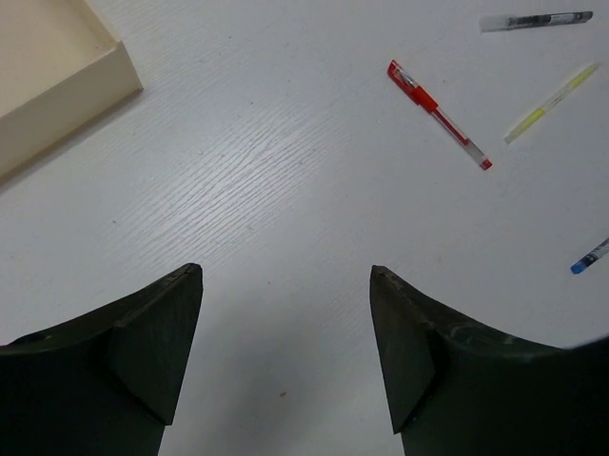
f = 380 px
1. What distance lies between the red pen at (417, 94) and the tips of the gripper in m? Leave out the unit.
0.304
